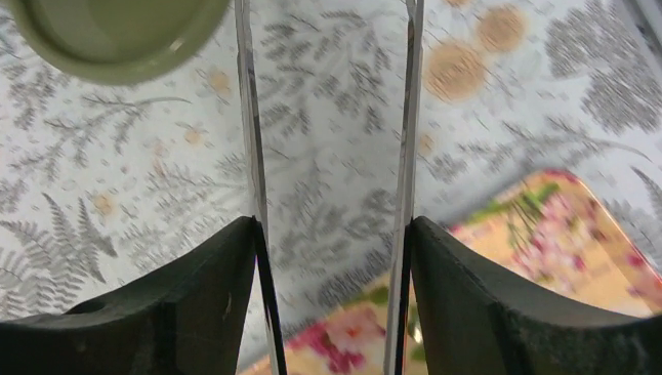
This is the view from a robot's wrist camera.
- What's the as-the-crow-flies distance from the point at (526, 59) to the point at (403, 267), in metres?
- 0.154 metres
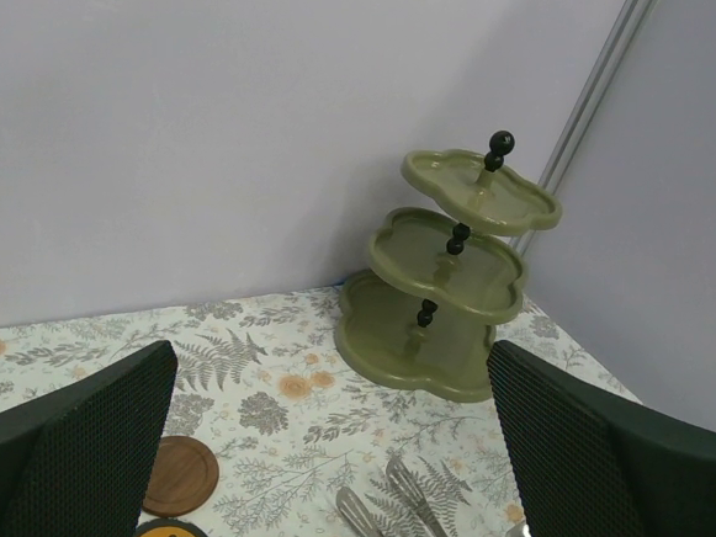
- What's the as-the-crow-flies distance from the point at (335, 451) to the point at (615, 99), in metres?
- 0.702 metres
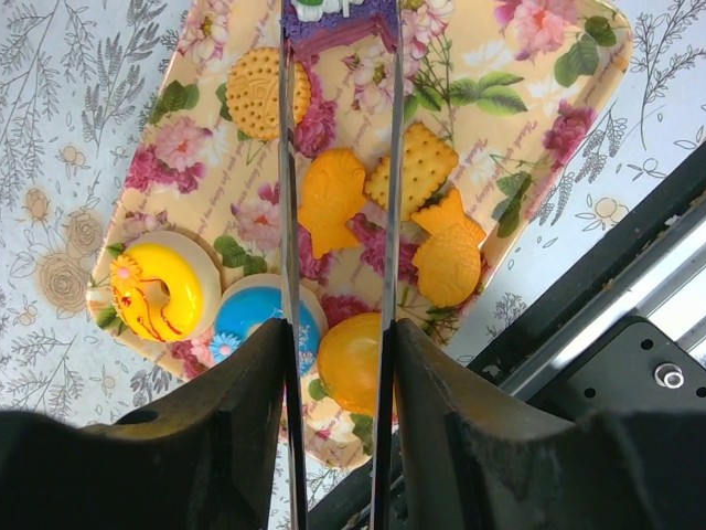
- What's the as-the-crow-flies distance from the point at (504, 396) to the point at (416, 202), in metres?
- 0.184 metres
